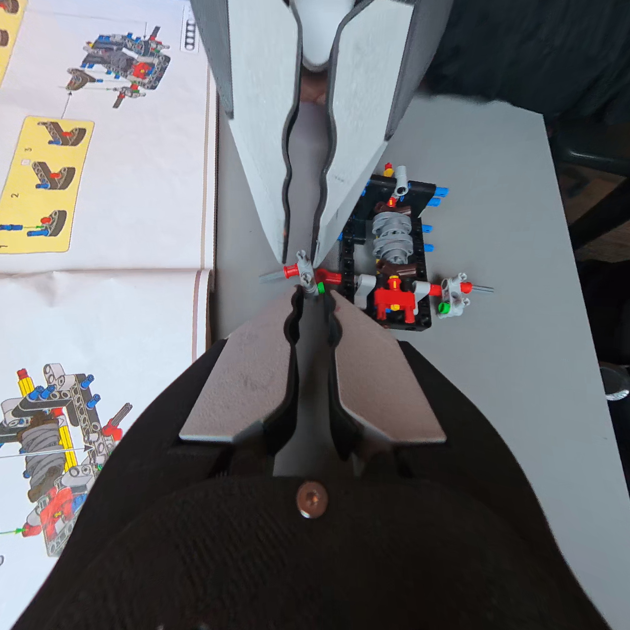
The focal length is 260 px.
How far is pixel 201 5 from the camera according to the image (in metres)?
0.090

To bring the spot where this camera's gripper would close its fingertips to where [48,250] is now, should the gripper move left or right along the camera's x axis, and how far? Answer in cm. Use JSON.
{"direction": "left", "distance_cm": 14.8}

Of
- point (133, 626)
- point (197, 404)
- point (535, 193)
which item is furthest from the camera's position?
point (535, 193)

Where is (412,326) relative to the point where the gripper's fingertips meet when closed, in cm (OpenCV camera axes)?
(5.8, 2.2, 0.4)

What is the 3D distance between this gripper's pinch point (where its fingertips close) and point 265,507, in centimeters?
11.6

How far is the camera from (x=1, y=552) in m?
0.107

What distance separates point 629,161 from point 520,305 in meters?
0.257

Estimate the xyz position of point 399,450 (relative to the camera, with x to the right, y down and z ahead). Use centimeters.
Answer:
(2.0, 3.2, 6.2)

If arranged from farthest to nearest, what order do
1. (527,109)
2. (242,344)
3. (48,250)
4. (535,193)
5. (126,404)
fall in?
(527,109) > (535,193) > (48,250) > (126,404) > (242,344)

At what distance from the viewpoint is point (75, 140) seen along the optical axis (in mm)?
170

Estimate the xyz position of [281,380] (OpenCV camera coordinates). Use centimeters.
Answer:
(-1.0, 2.0, 8.0)

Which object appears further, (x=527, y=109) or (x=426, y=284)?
(x=527, y=109)

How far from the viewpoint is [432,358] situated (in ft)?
0.536

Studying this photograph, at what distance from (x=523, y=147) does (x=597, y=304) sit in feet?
0.552

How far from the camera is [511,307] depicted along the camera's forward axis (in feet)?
0.598

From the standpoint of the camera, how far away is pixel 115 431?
12.1cm

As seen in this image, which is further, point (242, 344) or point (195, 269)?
point (195, 269)

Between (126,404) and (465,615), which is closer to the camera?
(465,615)

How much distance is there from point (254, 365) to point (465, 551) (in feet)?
0.212

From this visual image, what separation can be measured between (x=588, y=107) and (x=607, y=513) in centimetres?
33.5

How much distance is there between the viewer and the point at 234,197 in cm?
18.1

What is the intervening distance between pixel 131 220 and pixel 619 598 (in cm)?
33.6

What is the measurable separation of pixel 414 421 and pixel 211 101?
0.817ft

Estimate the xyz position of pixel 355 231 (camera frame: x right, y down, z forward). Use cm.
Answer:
(2.7, -5.6, 17.6)

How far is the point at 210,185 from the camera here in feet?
0.574

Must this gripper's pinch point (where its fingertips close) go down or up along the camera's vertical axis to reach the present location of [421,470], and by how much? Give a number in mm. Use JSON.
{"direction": "down", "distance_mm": 49}

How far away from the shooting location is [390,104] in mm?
105
